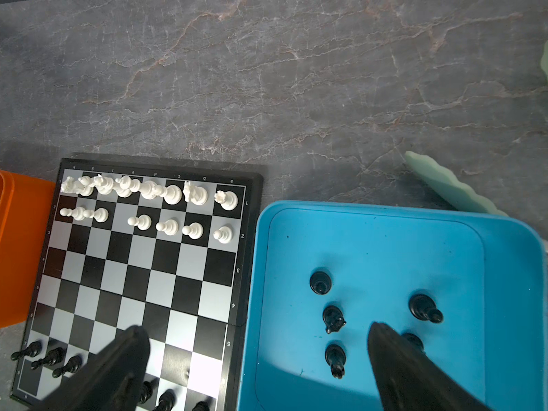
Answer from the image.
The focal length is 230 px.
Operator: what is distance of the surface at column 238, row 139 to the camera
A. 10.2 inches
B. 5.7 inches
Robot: A
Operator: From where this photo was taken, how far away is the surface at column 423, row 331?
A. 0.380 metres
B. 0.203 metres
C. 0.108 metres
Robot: B
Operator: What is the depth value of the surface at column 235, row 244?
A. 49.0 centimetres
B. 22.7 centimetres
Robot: B
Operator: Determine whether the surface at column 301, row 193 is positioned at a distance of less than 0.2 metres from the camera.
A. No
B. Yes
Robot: A
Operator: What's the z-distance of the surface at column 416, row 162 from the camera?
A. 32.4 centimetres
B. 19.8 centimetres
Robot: B
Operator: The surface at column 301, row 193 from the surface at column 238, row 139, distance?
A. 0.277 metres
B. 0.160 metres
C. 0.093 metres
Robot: C
